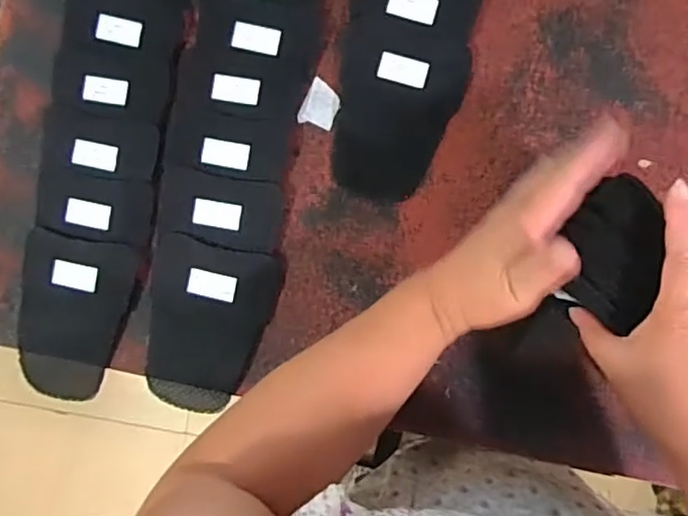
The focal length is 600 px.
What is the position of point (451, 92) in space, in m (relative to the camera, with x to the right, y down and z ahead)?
(0.088, -0.135, 0.477)

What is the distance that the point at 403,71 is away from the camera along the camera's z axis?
477 mm

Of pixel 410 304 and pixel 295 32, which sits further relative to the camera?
pixel 295 32

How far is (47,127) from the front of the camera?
514 millimetres

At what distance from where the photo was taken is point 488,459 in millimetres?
510

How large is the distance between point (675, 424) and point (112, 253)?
0.431 m

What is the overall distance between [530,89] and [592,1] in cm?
8.6

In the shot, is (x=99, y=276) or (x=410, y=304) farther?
(x=99, y=276)

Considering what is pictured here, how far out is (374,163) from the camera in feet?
1.602

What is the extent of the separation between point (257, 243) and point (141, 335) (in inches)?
4.90

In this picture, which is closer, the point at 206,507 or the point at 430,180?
the point at 206,507

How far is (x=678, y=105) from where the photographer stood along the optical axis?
17.99 inches

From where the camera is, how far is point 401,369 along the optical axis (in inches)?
15.41

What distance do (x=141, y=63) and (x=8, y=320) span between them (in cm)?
24.8

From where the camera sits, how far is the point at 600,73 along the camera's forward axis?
46.6 centimetres

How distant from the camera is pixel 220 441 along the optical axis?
395mm

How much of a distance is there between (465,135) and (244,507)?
1.032 ft

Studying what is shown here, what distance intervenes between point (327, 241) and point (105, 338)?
0.662 ft

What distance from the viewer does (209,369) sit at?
19.53 inches

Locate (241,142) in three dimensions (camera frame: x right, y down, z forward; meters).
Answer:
(-0.085, -0.096, 0.493)

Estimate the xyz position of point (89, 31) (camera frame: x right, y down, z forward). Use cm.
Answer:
(-21.7, -19.3, 50.5)
